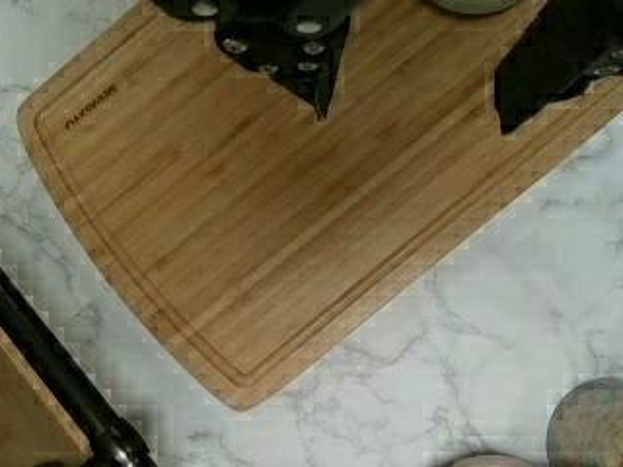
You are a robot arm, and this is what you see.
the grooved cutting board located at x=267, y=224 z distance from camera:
43.5 centimeters
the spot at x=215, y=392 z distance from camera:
42.4 centimeters
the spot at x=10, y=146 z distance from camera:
47.5 centimeters
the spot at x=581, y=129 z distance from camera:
43.6 centimeters
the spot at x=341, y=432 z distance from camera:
43.3 centimeters
